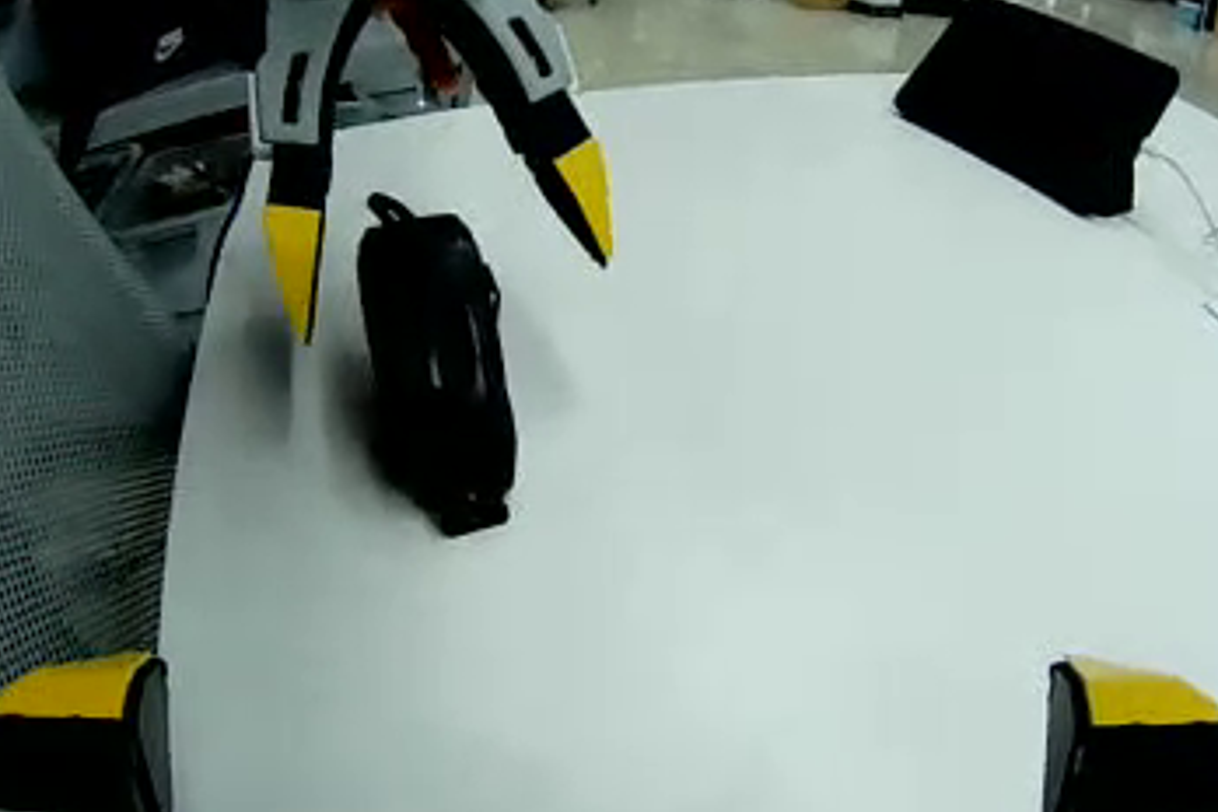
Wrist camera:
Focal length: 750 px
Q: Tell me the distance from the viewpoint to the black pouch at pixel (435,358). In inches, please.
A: 9.3 inches
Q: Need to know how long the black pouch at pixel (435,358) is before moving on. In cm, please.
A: 10.9 centimetres
